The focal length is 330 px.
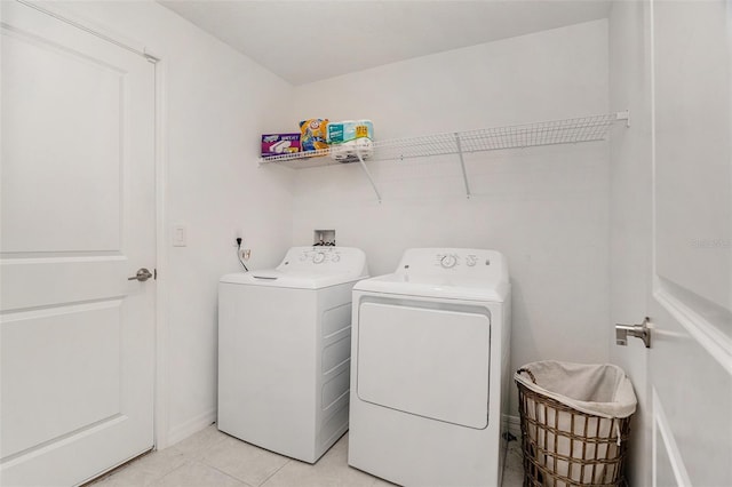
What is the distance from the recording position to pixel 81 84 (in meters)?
1.54

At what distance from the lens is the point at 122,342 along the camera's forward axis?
1685mm

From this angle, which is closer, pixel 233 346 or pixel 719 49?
pixel 719 49

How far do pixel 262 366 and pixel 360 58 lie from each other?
216cm

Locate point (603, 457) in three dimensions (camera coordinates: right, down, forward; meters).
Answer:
(0.91, 0.82, 1.27)

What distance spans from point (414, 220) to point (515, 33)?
51.7 inches

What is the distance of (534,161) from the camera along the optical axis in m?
2.04

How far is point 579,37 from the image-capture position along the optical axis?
1.94 metres

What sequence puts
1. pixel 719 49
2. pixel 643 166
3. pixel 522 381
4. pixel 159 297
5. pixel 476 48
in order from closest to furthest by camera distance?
pixel 719 49 → pixel 643 166 → pixel 522 381 → pixel 159 297 → pixel 476 48

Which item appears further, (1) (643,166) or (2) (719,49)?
(1) (643,166)

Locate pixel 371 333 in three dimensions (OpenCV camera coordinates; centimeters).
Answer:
(3, 44, 163)

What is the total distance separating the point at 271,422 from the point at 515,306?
1.59 metres

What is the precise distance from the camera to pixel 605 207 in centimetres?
188

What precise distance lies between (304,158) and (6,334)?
178 centimetres

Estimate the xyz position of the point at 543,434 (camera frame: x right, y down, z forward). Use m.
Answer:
(0.74, 0.79, 1.38)

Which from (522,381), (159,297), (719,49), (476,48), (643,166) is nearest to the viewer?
(719,49)

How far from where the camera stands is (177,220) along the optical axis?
6.27 ft

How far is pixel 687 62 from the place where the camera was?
39 centimetres

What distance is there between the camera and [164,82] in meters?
1.84

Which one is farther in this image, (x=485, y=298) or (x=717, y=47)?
(x=485, y=298)

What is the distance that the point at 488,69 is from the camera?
216 centimetres

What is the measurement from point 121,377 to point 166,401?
0.29m

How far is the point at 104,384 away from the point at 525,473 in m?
2.05
